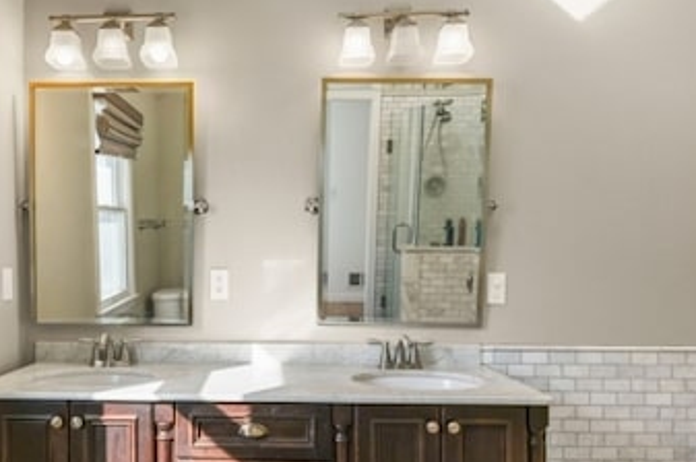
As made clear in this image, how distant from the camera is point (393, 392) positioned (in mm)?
1821

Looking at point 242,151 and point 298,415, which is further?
point 242,151

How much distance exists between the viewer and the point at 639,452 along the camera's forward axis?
2.40 m

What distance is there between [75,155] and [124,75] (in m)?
0.38

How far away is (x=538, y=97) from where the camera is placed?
2.48 metres

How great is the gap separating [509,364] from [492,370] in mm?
74

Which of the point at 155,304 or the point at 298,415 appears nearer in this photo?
the point at 298,415

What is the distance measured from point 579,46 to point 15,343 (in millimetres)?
2456

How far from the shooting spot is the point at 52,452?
166 centimetres

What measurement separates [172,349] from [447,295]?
3.58ft

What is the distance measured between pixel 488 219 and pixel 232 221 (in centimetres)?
99

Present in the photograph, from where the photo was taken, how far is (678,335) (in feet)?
8.14

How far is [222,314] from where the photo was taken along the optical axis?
7.52 feet

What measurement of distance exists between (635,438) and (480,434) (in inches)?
36.3

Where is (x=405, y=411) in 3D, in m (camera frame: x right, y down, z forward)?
(0.17, 0.55, 1.80)

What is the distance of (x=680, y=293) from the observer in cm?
249

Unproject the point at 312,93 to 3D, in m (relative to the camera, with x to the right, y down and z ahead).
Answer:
(-0.15, -0.53, 2.39)

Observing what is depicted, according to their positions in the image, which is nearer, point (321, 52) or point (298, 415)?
point (298, 415)

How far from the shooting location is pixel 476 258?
239cm

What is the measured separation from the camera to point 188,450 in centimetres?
171

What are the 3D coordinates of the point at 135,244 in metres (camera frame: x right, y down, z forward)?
(-0.85, 0.05, 2.26)
